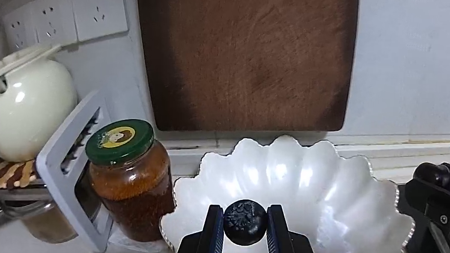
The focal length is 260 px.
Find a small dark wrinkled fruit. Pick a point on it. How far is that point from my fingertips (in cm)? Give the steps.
Where the fingertips would meet: pixel (243, 213), depth ≈ 13.1 cm
Small dark wrinkled fruit: pixel (245, 223), depth ≈ 11.3 cm
Forward = object depth − fingertip depth = 11.3 − 13.1 = -1.8 cm
Right of the fingertips ≈ 0.1 cm
Down from the fingertips ≈ 0.0 cm
Distance = √(forward² + right² + down²) = √((-1.8)² + 0.1² + 0.0²) = 1.8 cm
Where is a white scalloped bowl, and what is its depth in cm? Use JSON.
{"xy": [355, 193], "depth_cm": 34.1}
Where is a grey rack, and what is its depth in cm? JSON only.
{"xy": [70, 171], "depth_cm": 24.6}
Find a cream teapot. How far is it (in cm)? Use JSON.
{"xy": [25, 107], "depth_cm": 22.3}
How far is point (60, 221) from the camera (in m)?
0.28
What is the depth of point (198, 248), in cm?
8.7
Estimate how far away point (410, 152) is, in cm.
40.5
